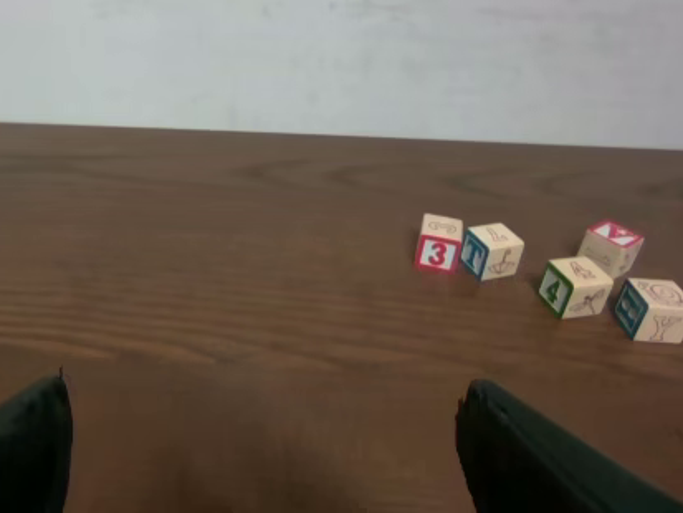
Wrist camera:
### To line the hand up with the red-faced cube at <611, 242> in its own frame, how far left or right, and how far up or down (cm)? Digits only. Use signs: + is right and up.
[24.5, -11.1]

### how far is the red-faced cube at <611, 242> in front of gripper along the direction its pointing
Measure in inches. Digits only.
10.3

